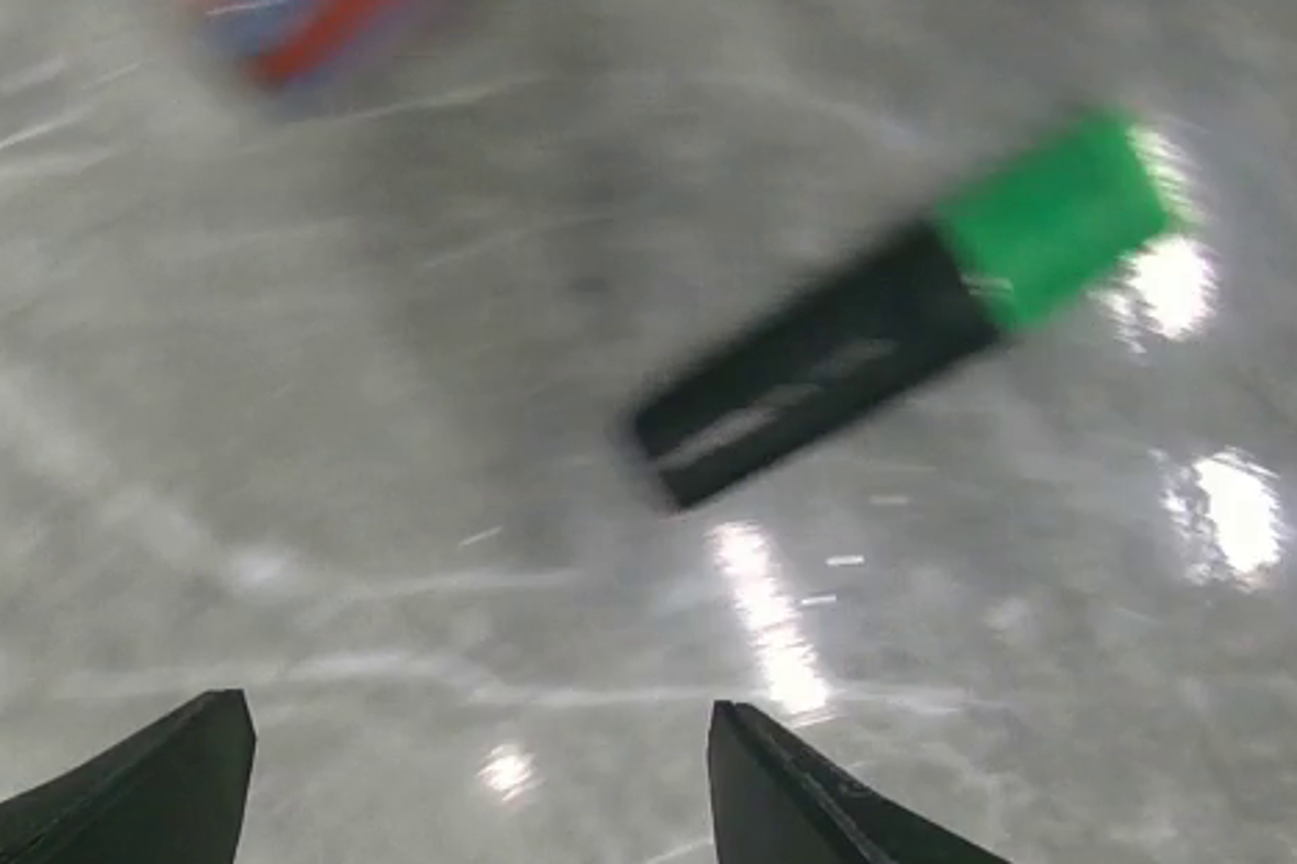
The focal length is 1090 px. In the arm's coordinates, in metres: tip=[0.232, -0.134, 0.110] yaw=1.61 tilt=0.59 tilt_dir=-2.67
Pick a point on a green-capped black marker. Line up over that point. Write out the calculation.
Green-capped black marker: pixel (1040, 229)
Spot straight below the gripper: (623, 524)
Offset right in the picture ≈ 0.074 m
Offset up in the picture ≈ 0.064 m
Picture right, in the arm's axes = (cos(yaw), sin(yaw)) = (cos(1.61), sin(1.61)) = (-0.039, 0.999)
Picture up, in the arm's axes = (-sin(yaw), cos(yaw)) = (-0.999, -0.039)
Move = offset right × picture right + offset up × picture up = 0.074 × (-0.039, 0.999) + 0.064 × (-0.999, -0.039) = (-0.067, 0.071) m
New position = tip + move = (0.232, -0.134) + (-0.067, 0.071) = (0.165, -0.063) m
Distance to move = √((-0.067)² + 0.071²) = 0.098 m
Lined up already (within 0.02 m)? 0.098 ≥ 0.02, so no
